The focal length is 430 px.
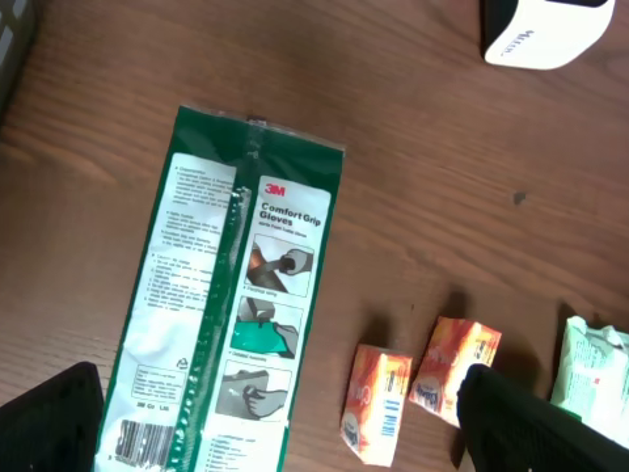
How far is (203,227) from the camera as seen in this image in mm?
315

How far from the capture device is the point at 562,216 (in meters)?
0.42

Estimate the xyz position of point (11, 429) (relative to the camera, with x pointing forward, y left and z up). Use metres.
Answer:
(0.064, 0.049, -0.031)

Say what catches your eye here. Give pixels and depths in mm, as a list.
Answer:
- green glove package (228, 274): 315 mm
- white scanner (543, 30): 371 mm

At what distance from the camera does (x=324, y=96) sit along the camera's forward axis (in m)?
0.36

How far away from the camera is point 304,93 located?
0.36m

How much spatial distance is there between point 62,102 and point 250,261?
7.41 inches

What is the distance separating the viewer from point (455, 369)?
12.49 inches

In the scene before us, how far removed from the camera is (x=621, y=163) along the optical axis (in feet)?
1.45

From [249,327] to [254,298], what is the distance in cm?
2.2

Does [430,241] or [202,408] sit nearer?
[202,408]

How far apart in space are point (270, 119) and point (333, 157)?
0.06 metres

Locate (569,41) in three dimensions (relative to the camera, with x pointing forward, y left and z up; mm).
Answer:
(385, -219, 168)

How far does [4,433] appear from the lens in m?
0.06

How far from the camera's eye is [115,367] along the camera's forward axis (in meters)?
0.29

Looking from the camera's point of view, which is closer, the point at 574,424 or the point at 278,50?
the point at 574,424

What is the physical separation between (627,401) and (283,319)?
0.30 meters
